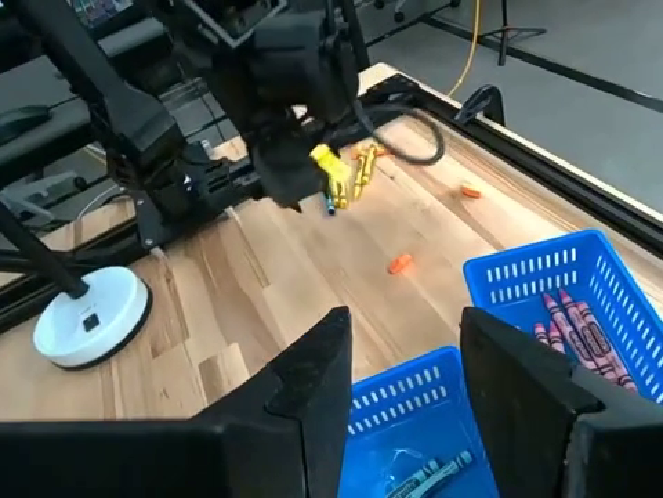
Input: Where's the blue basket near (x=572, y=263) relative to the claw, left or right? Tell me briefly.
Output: The blue basket near (x=572, y=263)? right.
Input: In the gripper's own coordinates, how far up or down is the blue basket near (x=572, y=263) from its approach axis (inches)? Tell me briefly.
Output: Shift 3.4in down.
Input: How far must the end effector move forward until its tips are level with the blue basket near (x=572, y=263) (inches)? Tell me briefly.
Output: 9.8in from the fingertips.
